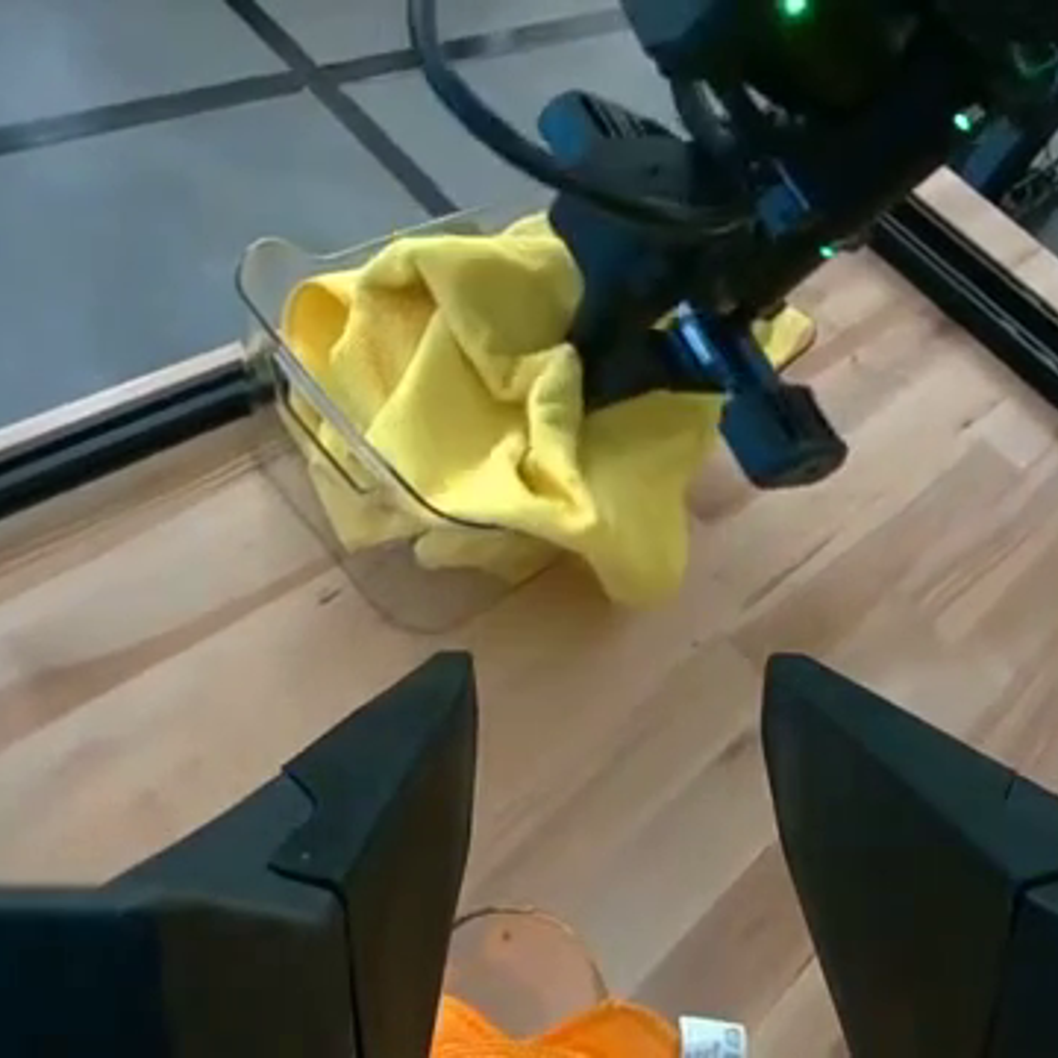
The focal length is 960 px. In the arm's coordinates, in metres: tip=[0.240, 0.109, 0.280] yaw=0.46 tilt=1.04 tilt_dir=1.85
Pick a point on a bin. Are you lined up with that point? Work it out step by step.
Bin: pixel (368, 480)
Going straight down, the gripper lands: below the picture
Error right in the picture ≈ -0.023 m
Error up in the picture ≈ 0.233 m
Picture right, in the arm's axes = (cos(yaw), sin(yaw)) = (cos(0.46), sin(0.46)) = (0.896, 0.444)
Picture up, in the arm's axes = (-sin(yaw), cos(yaw)) = (-0.444, 0.896)
Move = error right * picture right + error up * picture up = -0.023 * (0.896, 0.444) + 0.233 * (-0.444, 0.896) = (-0.124, 0.199) m
Goal = tip + move = (0.240, 0.109) + (-0.124, 0.199) = (0.116, 0.308) m
Length of the move = sqrt((-0.124)^2 + 0.199^2) = 0.234 m
Lined up (within 0.02 m)? 0.234 >= 0.02, so no
